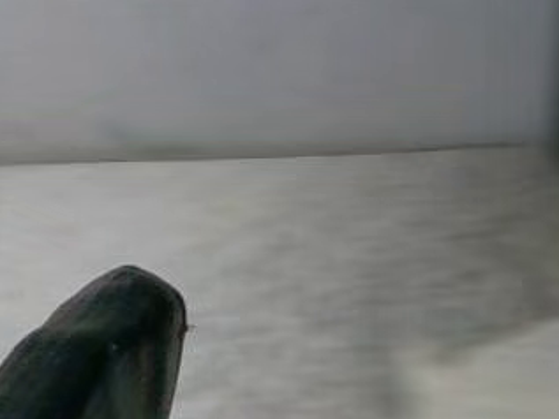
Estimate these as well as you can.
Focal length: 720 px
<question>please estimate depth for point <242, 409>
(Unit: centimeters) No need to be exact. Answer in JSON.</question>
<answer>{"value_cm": 74}</answer>
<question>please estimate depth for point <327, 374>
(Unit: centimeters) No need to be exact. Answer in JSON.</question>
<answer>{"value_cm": 78}</answer>
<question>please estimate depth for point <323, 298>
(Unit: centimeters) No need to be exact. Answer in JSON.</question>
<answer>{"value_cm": 91}</answer>
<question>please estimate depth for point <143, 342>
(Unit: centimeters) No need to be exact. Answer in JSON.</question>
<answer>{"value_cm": 8}</answer>
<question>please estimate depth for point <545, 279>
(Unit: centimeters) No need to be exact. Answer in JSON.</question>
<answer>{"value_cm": 90}</answer>
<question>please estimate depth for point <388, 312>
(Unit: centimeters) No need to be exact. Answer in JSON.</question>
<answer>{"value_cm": 87}</answer>
